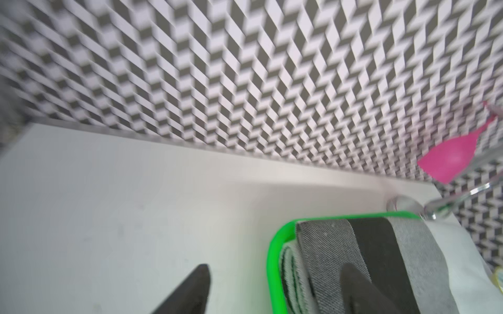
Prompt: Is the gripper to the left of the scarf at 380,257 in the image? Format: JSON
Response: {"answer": true}

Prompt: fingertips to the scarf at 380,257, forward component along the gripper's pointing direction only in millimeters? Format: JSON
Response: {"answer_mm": 105}

